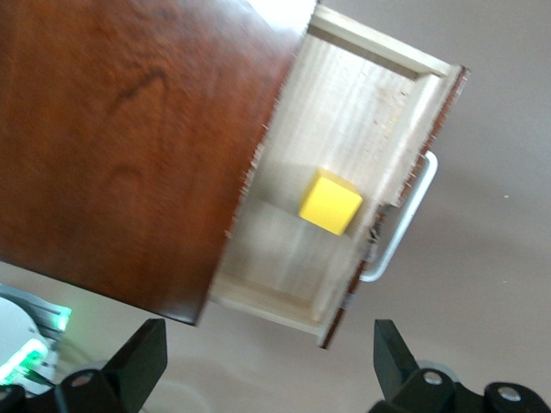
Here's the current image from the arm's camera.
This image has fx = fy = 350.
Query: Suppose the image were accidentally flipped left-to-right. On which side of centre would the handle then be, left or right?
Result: left
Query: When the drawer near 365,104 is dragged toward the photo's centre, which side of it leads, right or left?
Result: left
